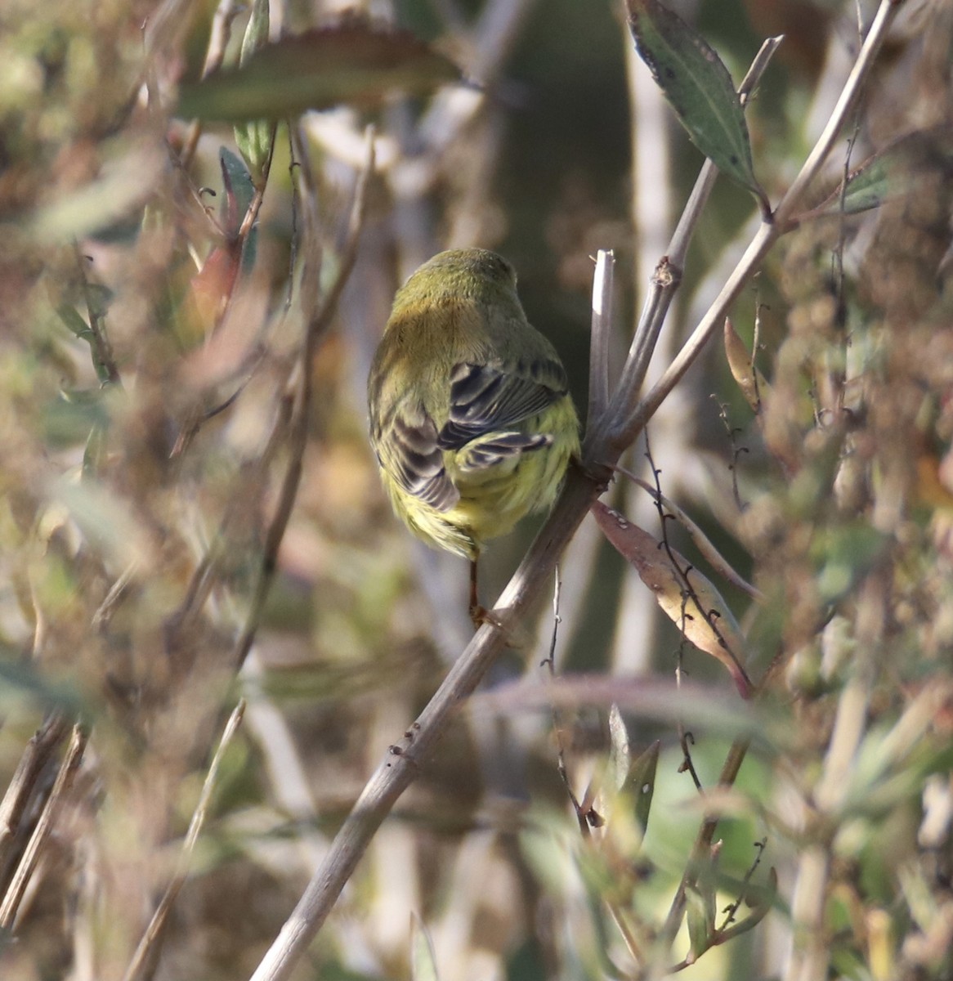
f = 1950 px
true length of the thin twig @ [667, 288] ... 116 millimetres.
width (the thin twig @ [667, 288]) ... 6 millimetres.
